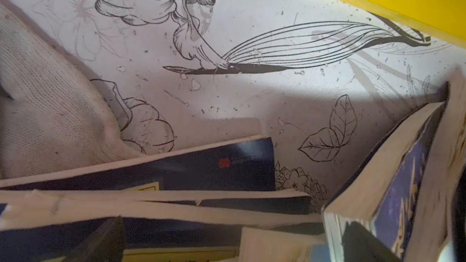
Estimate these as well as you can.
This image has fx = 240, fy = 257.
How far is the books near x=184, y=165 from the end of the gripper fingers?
roughly 0.059 metres
